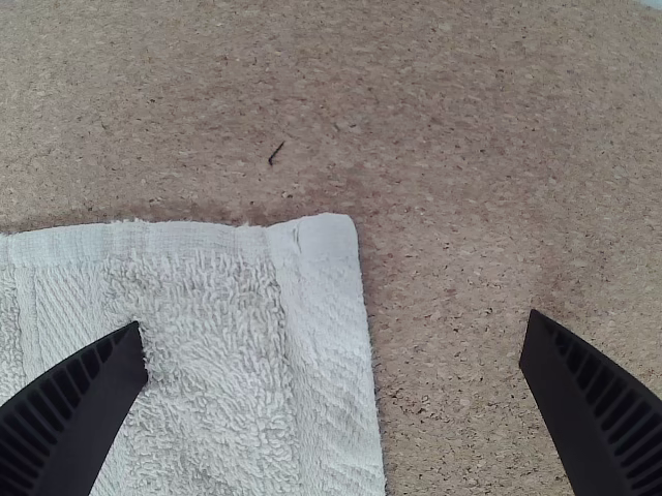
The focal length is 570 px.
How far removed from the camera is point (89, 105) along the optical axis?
0.123 metres

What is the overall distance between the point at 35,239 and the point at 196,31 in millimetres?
65

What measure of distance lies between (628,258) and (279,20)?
0.102 meters

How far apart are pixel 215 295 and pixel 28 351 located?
56mm

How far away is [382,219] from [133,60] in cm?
7.2

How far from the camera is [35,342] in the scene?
12.6cm

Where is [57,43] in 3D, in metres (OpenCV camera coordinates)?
(-0.075, -0.058, 0.123)

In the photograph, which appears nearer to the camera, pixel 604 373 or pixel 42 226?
pixel 604 373

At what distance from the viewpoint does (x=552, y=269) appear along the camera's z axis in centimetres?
12.4

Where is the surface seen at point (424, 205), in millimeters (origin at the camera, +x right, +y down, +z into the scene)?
(19, -12, 124)

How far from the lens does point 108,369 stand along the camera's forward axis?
108 millimetres

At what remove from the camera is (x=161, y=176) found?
12.4 cm

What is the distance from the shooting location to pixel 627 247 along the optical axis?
12.4cm

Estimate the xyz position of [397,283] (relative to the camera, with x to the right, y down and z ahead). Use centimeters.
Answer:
(1.3, 0.5, 12.4)

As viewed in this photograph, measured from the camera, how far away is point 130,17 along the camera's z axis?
123mm

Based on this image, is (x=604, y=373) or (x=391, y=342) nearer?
(x=604, y=373)

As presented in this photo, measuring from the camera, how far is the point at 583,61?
0.402ft

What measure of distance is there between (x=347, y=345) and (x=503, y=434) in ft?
0.144

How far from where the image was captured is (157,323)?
126 millimetres

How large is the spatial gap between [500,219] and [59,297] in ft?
0.351
